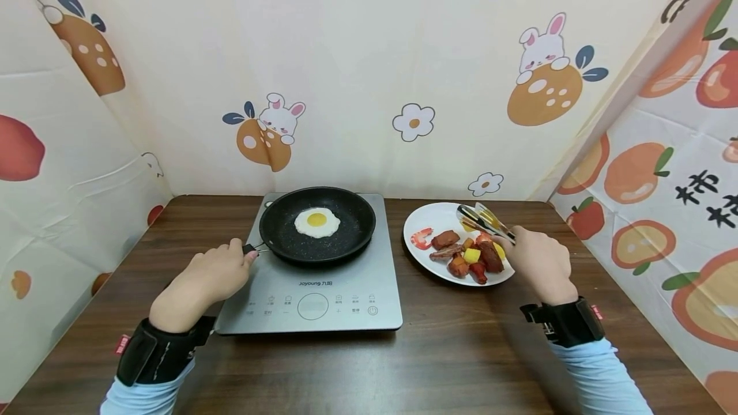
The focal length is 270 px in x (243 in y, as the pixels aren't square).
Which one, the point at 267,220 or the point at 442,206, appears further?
the point at 442,206

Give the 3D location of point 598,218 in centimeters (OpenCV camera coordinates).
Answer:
(51.6, 2.7, 60.2)

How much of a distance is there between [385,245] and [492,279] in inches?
8.46

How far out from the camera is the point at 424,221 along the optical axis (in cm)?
62.0

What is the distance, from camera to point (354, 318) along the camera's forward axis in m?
0.412

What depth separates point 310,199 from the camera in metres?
0.581

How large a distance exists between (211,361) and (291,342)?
0.381 ft

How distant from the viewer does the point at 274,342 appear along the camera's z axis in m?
0.429

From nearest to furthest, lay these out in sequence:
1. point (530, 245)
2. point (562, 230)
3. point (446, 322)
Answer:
1. point (530, 245)
2. point (446, 322)
3. point (562, 230)

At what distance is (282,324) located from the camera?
0.400 m

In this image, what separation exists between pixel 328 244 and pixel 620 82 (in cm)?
63.6

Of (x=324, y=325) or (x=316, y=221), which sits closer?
(x=324, y=325)

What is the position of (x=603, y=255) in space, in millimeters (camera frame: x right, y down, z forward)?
(522, 118, 597)

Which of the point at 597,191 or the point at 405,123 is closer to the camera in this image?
the point at 405,123

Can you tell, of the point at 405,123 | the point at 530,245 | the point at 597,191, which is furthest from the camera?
the point at 597,191

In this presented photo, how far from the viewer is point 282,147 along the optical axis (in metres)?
0.563

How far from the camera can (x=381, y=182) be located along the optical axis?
2.201ft

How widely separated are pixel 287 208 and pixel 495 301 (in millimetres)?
456

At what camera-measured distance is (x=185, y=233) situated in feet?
1.908

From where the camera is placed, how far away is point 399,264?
1.859 ft

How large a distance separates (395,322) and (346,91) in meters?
0.446

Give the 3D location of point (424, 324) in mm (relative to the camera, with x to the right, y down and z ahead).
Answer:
(96, 225, 465)

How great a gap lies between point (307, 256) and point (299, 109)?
311 millimetres
